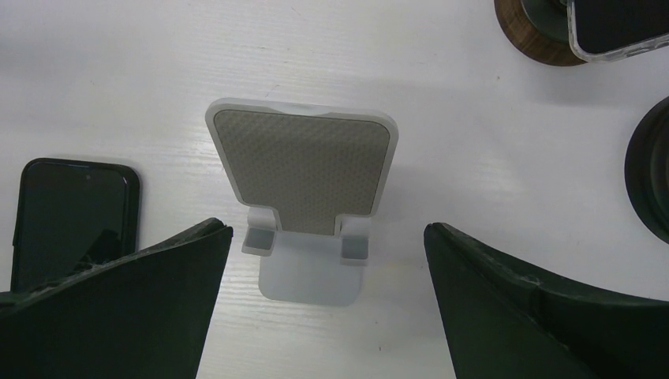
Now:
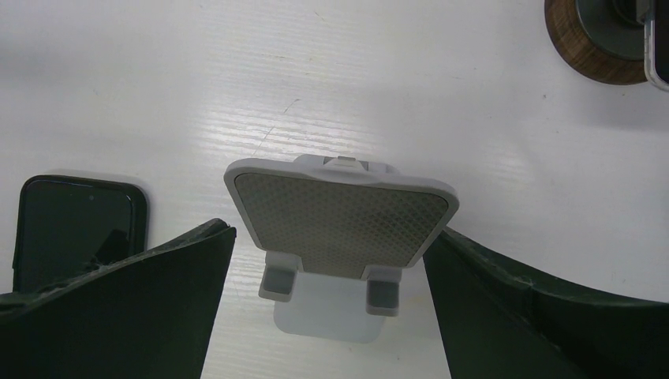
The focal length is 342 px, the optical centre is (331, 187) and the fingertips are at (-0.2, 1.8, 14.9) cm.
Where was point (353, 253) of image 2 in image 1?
[321, 199]
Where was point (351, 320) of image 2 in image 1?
[329, 282]
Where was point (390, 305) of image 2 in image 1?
[361, 256]
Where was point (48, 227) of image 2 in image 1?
[47, 206]
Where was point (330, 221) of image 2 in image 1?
[296, 160]
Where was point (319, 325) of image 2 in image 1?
[300, 288]
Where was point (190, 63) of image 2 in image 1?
[179, 55]
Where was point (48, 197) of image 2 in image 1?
[47, 178]
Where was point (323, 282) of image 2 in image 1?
[301, 239]
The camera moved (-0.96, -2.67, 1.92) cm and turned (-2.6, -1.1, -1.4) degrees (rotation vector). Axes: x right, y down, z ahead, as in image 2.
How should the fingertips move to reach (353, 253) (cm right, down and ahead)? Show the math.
In image 1: (321, 199)
Lens distortion: small
Without the rotation = (321, 199) rotated by (2.6, 1.1, 1.4) degrees = (327, 183)
Disparity in y = 183 - 253 = -70 px
Pixels from centre = 183 - 187 = -4 px
Depth = (focal length * move down - pixels from centre * move ahead) / disparity = (342 * (-2.67) - (-4) * 1.92) / (-70) = (-913.14 - (-7.68)) / (-70) = -905.46 / (-70) = 12.9 cm
Right of the camera = (x - centre x) * depth / focal length = (353 - 331) * 12.9 / 342 = 0.8 cm
Down from the camera = (y - centre y) * depth / focal length = (253 - 187) * 12.9 / 342 = 2.5 cm
From the fingertips = (right, down, depth) - fingertips = (0.8, 2.5, 12.9) - (-0.2, 1.8, 14.9) = (1.0, 0.7, -2.0) cm
Between the fingers? maybe
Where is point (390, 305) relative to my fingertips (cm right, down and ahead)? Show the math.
In image 1: (361, 256)
Lens distortion: small
Without the rotation = (361, 256) rotated by (2.6, 1.1, 1.4) degrees = (366, 241)
Disparity in y = 241 - 305 = -64 px
Pixels from centre = 241 - 187 = 54 px
Depth = (focal length * move down - pixels from centre * move ahead) / disparity = (342 * (-2.67) - 54 * 1.92) / (-64) = (-913.14 - 103.68) / (-64) = -1016.82 / (-64) = 15.9 cm
Right of the camera = (x - centre x) * depth / focal length = (390 - 331) * 15.9 / 342 = 2.7 cm
Down from the camera = (y - centre y) * depth / focal length = (305 - 187) * 15.9 / 342 = 5.5 cm
From the fingertips = (right, down, depth) - fingertips = (2.7, 5.5, 15.9) - (-0.2, 1.8, 14.9) = (2.9, 3.7, 1.0) cm
Between the fingers? no
